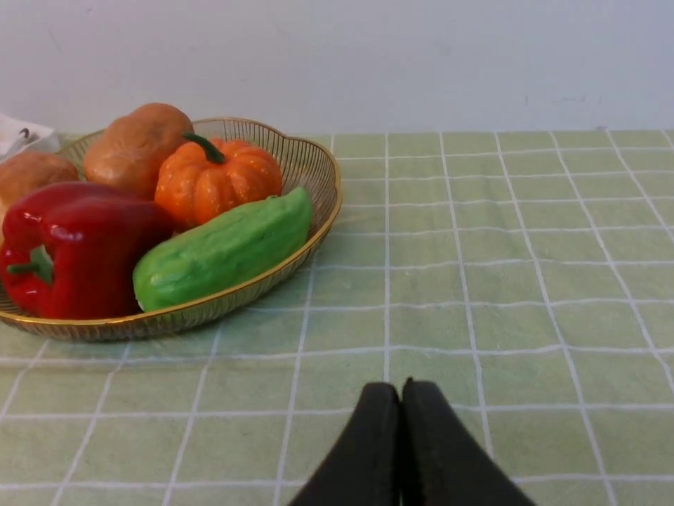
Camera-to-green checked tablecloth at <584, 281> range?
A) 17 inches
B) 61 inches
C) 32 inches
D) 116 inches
A
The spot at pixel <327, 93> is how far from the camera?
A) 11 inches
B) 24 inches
B
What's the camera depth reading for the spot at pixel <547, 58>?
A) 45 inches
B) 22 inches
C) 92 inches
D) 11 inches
B
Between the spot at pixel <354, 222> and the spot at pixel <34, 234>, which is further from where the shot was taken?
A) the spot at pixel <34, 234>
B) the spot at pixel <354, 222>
B
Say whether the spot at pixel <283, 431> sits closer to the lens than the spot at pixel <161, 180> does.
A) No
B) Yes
B
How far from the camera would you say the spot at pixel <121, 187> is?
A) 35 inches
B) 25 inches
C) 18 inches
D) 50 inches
C
